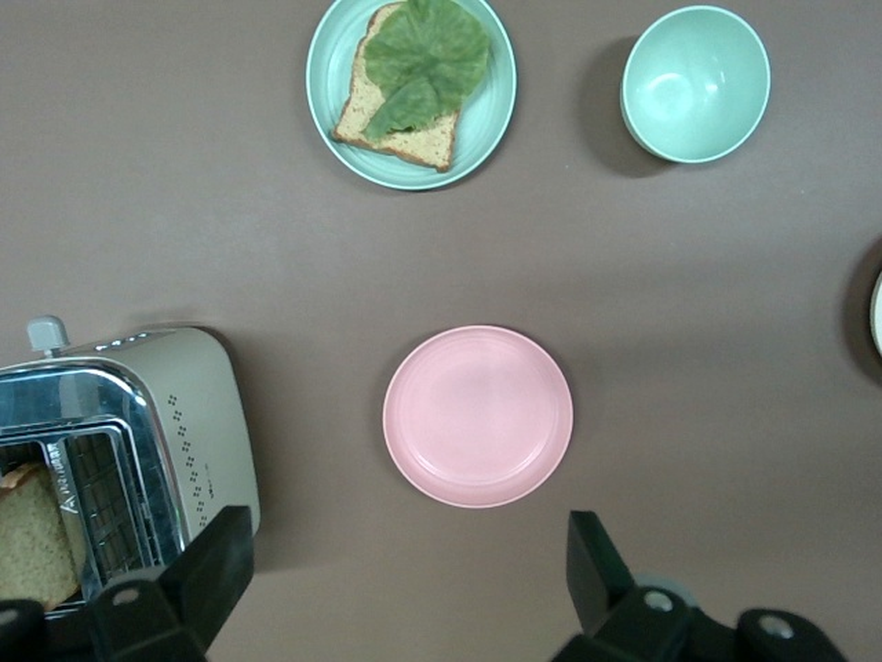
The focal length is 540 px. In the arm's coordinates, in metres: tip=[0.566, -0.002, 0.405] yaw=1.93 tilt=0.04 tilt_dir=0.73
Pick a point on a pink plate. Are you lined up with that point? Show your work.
Pink plate: at (477, 417)
Where the gripper would land: (430, 350)
Offset right in the image ≈ 0.048 m
Offset up in the image ≈ -0.076 m
Image right, in the arm's axes = (cos(yaw), sin(yaw)) = (cos(1.93), sin(1.93)) = (-0.352, 0.936)
Image up, in the arm's axes = (-sin(yaw), cos(yaw)) = (-0.936, -0.352)
Move = offset right * image right + offset up * image up = 0.048 * (-0.352, 0.936) + (-0.076) * (-0.936, -0.352) = (0.054, 0.072) m
New position = tip + move = (0.566, -0.002) + (0.054, 0.072) = (0.620, 0.070) m
Distance to move = sqrt(0.054^2 + 0.072^2) = 0.090 m
Lined up (within 0.02 m)? 0.090 >= 0.02, so no
